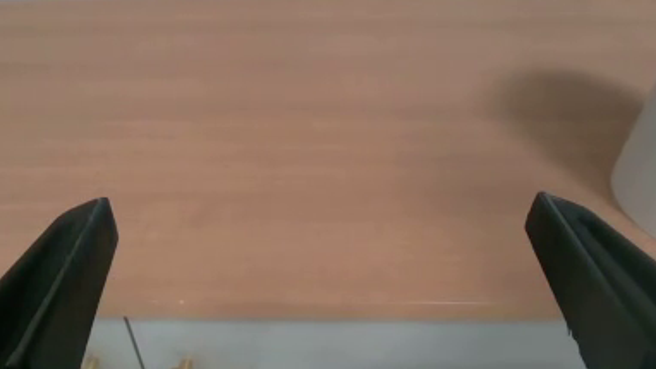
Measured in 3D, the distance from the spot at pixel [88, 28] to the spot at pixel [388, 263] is 55 centimeters.
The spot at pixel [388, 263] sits 42 centimeters from the camera.
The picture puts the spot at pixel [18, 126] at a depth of 55 centimeters.
